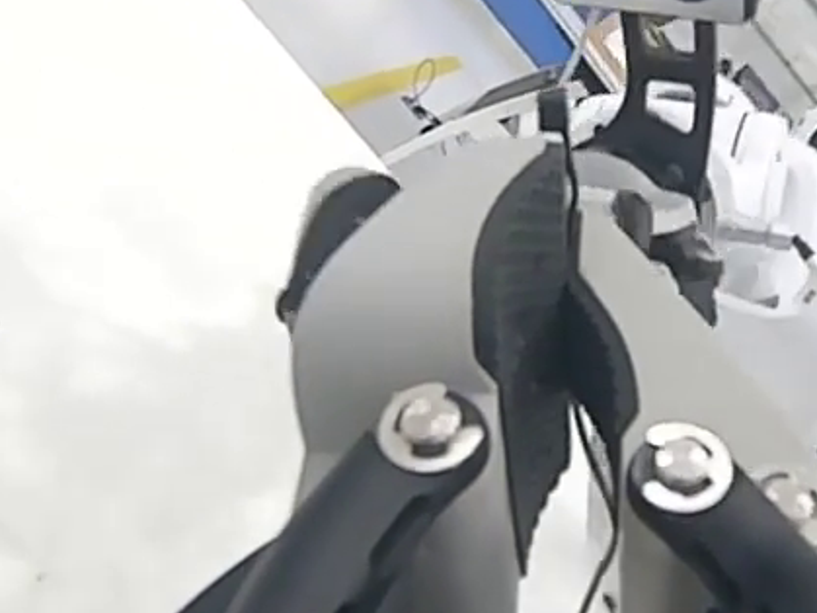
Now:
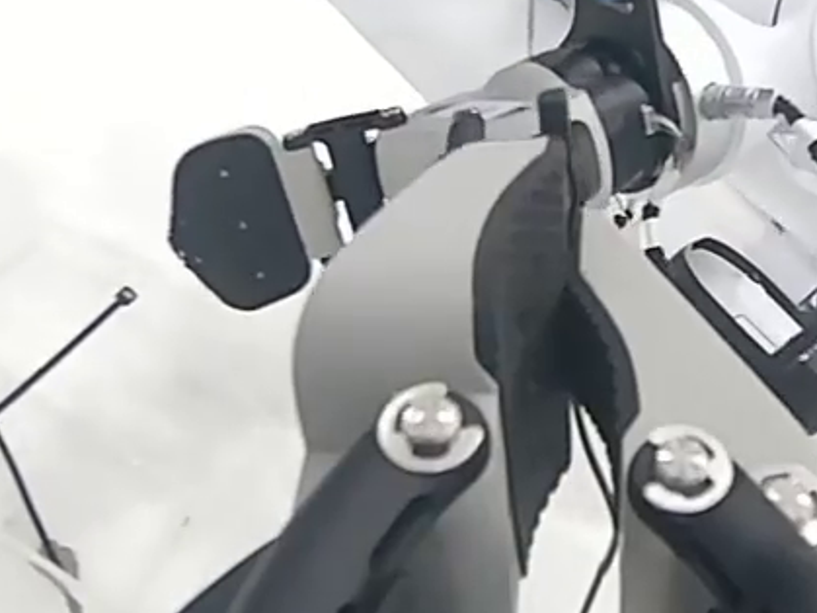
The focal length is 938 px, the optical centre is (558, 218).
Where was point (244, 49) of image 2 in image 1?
[122, 27]
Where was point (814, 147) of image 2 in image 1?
moved
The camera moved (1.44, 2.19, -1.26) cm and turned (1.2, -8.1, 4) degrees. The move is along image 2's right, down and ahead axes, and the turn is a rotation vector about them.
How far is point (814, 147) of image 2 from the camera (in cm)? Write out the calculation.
In image 1: it moved, so can't triangulate
Estimated depth ≈ 30.7 cm
